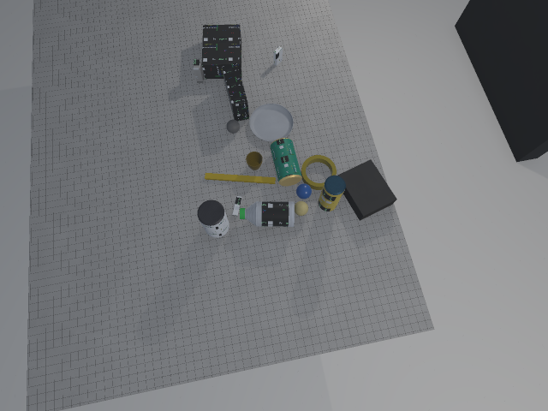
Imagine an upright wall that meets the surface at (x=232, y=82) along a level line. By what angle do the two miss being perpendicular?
1 deg
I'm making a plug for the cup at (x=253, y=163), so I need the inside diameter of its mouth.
4.3 centimeters
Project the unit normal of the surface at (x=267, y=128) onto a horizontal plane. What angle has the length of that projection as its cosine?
90 deg
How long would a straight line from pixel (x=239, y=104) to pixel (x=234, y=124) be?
5.9 centimeters
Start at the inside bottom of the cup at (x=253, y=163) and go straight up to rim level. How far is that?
4.2 centimeters
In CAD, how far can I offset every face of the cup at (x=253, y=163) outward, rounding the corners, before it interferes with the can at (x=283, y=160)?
2.9 centimeters
